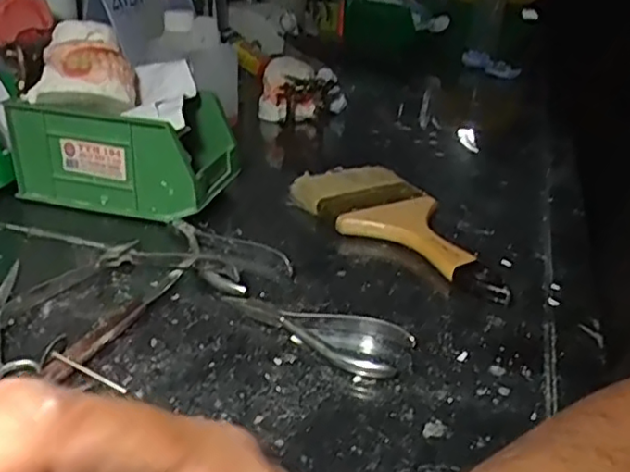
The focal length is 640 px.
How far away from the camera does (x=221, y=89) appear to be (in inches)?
28.78

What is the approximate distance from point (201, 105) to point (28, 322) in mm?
256

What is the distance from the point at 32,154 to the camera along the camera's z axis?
0.531 meters

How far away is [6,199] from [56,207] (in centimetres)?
4.2

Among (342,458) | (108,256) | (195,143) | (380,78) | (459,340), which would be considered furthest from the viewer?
(380,78)

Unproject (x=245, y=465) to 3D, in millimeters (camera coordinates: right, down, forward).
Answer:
(-15, 49, 134)

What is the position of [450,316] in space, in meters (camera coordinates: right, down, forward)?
(0.090, 0.054, 0.420)

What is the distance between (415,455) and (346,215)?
0.790ft

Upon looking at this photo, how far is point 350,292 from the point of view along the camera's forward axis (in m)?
0.443

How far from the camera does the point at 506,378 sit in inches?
14.36

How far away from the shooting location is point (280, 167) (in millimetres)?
824

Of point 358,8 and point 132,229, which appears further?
point 358,8

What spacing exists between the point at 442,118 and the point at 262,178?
738mm

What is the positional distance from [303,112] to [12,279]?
0.470 meters

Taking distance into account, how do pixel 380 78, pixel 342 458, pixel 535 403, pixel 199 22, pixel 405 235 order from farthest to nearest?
pixel 380 78 → pixel 199 22 → pixel 405 235 → pixel 535 403 → pixel 342 458

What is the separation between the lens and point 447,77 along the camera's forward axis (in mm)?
1335

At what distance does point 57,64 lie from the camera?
50.4 centimetres

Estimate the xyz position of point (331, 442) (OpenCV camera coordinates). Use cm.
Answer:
(0.8, 10.3, 31.5)

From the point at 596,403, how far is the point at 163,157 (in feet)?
1.180

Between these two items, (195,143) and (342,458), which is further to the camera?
(195,143)

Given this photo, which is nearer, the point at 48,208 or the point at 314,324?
the point at 314,324

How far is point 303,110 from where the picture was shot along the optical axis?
31.87 inches

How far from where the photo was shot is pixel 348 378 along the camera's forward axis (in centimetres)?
36.2
